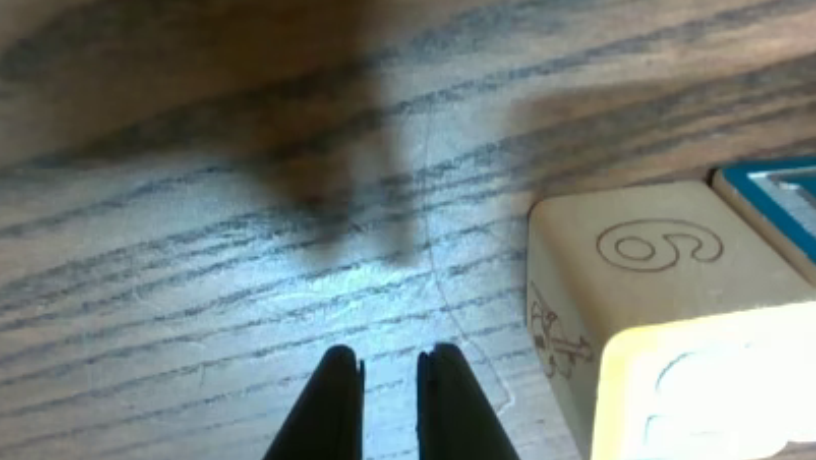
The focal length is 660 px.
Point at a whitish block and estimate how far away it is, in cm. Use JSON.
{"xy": [668, 308], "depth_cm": 8.3}
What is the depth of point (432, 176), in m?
0.102
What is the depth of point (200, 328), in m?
0.111
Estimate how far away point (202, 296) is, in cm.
10.8
